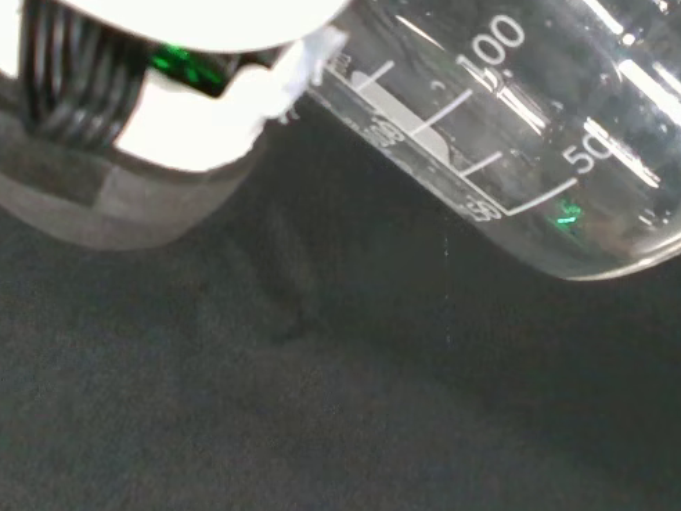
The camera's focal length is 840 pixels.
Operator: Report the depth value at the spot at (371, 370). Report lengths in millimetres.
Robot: It's 296 millimetres away.
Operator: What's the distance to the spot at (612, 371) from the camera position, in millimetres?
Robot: Roughly 328 millimetres from the viewpoint.
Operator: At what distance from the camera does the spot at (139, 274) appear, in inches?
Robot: Close to 10.5 inches.
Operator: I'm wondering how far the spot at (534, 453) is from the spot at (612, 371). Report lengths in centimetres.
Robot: It comes to 4.4 centimetres.
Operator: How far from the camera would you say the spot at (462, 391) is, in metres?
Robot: The camera is 0.309 metres from the spot at (462, 391).
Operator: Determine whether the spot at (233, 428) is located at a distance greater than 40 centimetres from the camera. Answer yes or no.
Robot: No
